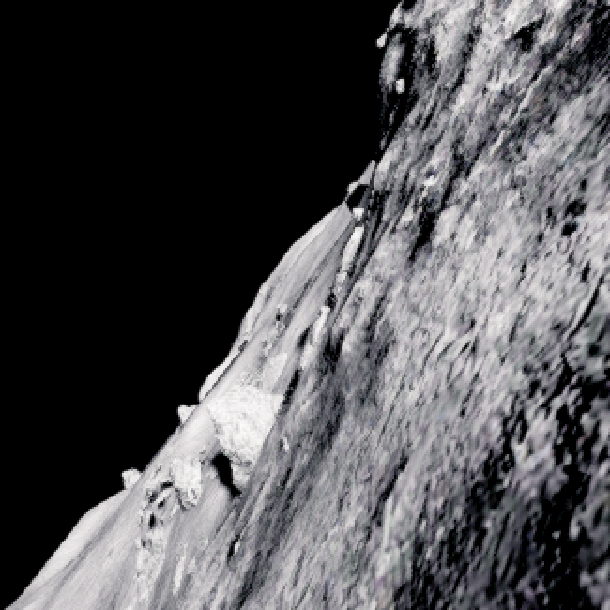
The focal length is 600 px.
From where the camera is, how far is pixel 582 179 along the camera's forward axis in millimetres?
2029

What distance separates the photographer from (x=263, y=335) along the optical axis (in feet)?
148

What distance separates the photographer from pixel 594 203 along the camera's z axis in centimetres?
189

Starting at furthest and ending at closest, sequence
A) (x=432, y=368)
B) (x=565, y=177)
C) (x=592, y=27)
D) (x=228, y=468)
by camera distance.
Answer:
(x=228, y=468) > (x=592, y=27) > (x=432, y=368) > (x=565, y=177)

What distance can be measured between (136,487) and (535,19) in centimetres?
6406

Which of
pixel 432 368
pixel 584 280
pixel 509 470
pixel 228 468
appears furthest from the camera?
pixel 228 468

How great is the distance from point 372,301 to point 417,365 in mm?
1177

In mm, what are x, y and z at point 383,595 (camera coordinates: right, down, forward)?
(208, 841, 1869)

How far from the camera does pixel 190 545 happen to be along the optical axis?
26.1 m

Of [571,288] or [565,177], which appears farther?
[565,177]

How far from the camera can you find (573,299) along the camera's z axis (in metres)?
1.71

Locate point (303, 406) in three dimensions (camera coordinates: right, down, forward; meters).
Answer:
(-0.04, 0.65, 3.98)

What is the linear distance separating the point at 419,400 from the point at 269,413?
65.6 feet

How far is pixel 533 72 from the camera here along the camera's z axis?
9.74 ft

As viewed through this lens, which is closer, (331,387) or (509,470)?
(509,470)

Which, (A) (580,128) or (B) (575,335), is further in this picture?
(A) (580,128)

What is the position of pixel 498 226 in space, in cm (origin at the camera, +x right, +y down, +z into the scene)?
(71, -31, 245)

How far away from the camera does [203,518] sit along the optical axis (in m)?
26.1

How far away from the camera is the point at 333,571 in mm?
2220

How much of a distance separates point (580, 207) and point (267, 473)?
2742 millimetres

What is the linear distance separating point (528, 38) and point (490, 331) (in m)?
1.90

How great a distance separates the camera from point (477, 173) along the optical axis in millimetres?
2950

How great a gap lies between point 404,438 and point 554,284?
73 cm
